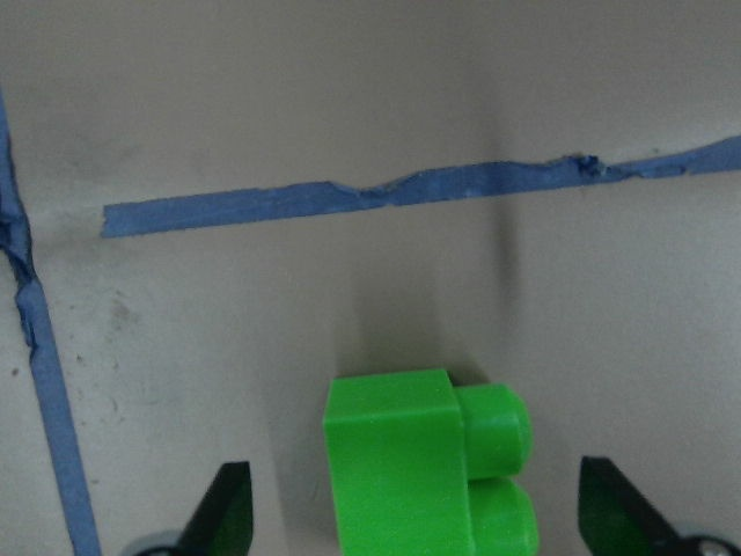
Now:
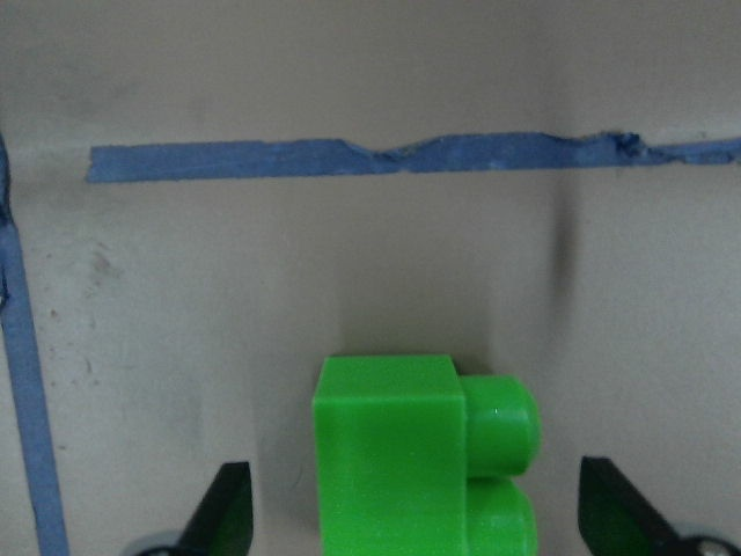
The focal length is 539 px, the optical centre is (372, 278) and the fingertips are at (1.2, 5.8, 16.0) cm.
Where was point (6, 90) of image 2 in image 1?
[24, 161]
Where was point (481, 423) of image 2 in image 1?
[476, 429]
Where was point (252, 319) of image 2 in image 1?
[262, 350]
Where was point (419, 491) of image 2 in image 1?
[426, 496]
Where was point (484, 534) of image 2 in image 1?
[489, 532]
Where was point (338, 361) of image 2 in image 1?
[343, 383]
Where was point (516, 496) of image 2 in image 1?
[516, 494]
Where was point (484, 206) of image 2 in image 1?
[464, 231]
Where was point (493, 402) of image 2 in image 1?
[486, 409]
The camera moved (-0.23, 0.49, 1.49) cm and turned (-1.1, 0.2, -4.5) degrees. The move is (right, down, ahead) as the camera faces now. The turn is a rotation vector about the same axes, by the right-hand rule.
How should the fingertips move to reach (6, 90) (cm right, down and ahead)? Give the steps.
Same point in image 1: (24, 161)
Lens distortion: small
Corrected for the turn = (24, 161) rotated by (1.1, -0.2, 4.5) degrees = (30, 123)
Parallax in y = 123 - 90 = 33 px
Pixels from centre = 123 - 278 = -155 px
Depth = (focal length · move down - pixels from centre · move ahead) / parallax = (539 · 0.49 - (-155) · 1.49) / 33 = (264.11 - (-230.95)) / 33 = 495.06 / 33 = 15.0 cm
Right of the camera = (x - centre x) · depth / focal length = (6 - 372) · 15.0 / 539 = -10.2 cm
Down from the camera = (y - centre y) · depth / focal length = (90 - 278) · 15.0 / 539 = -5.2 cm
From the fingertips = (right, down, depth) - fingertips = (-10.2, -5.2, 15.0) - (1.2, 5.8, 16.0) = (-11.4, -11.0, -1.0) cm
Between the fingers? no
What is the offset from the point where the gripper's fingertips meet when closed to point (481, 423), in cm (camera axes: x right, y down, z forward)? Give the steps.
Same point in image 1: (476, 429)
Lens distortion: small
Corrected for the turn = (476, 429) rotated by (1.1, -0.2, 4.5) degrees = (462, 425)
Parallax in x = 462 - 481 = -19 px
Pixels from centre = 462 - 372 = 90 px
Depth = (focal length · move right - pixels from centre · move ahead) / parallax = (539 · (-0.23) - 90 · 1.49) / (-19) = (-123.97 - 134.1) / (-19) = -258.07 / (-19) = 13.6 cm
Right of the camera = (x - centre x) · depth / focal length = (481 - 372) · 13.6 / 539 = 2.8 cm
Down from the camera = (y - centre y) · depth / focal length = (423 - 278) · 13.6 / 539 = 3.7 cm
From the fingertips = (right, down, depth) - fingertips = (2.8, 3.7, 13.6) - (1.2, 5.8, 16.0) = (1.6, -2.1, -2.4) cm
Between the fingers? no
